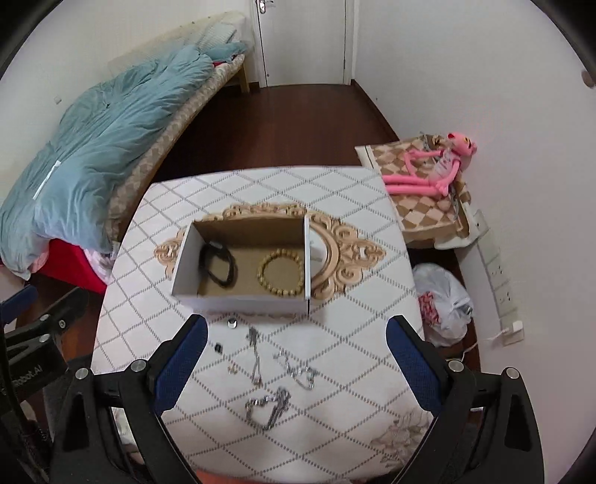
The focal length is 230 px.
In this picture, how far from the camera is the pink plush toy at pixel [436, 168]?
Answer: ~25.8 in
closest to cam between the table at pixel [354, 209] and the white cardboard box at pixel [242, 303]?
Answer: the white cardboard box
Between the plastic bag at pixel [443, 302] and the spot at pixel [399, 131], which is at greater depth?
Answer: the spot at pixel [399, 131]
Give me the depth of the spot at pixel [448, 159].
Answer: ~23.9 in
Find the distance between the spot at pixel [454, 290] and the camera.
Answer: ~22.9 in
